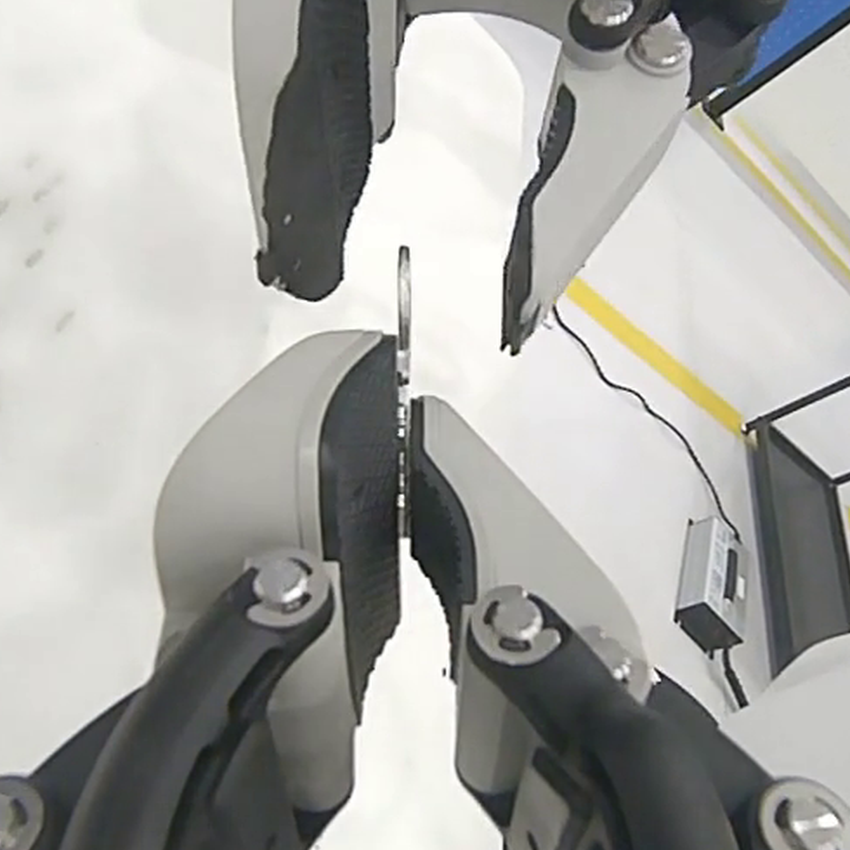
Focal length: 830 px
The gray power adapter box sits 174.2 cm from the camera.
